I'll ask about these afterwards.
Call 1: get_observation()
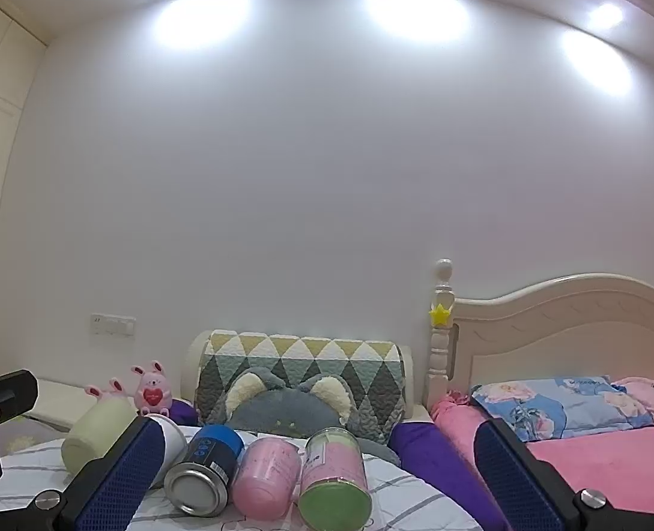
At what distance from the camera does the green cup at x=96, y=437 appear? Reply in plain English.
Around 31.7 cm.
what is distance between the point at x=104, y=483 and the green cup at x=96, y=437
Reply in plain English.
Estimated: 34.5 cm.
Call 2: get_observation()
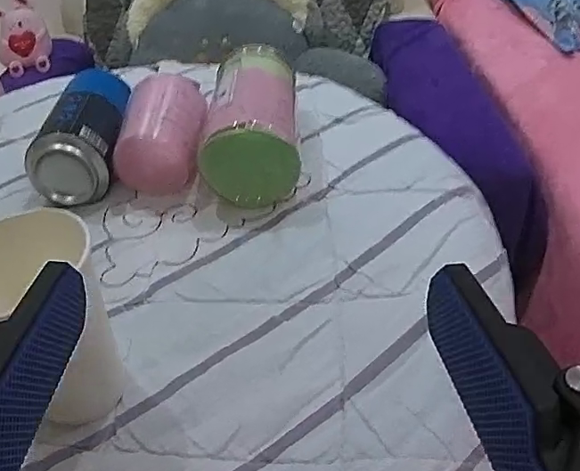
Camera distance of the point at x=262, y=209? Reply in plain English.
The camera is 36.5 cm from the point at x=262, y=209.
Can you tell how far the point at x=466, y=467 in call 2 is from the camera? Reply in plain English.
Depth: 22.1 cm.
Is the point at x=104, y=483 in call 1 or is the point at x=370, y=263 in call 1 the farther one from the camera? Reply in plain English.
That's the point at x=370, y=263 in call 1.
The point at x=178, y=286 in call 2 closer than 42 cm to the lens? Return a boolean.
true
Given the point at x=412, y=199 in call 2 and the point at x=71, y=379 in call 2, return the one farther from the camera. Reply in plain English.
The point at x=412, y=199 in call 2 is deeper.
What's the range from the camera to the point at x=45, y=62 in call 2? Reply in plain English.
About 95.1 cm.
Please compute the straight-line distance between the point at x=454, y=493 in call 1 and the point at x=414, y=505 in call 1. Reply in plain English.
About 36.8 cm, straight-line.
